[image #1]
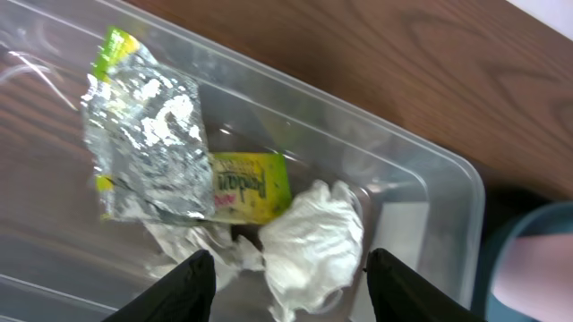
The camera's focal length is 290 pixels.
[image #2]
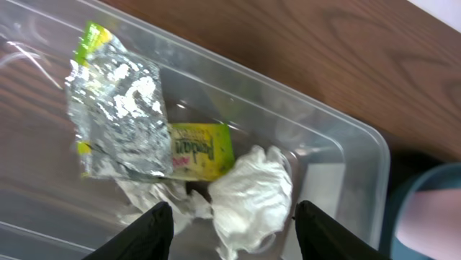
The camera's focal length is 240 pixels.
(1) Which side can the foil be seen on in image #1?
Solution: left
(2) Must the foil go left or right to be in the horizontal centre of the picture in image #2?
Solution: right
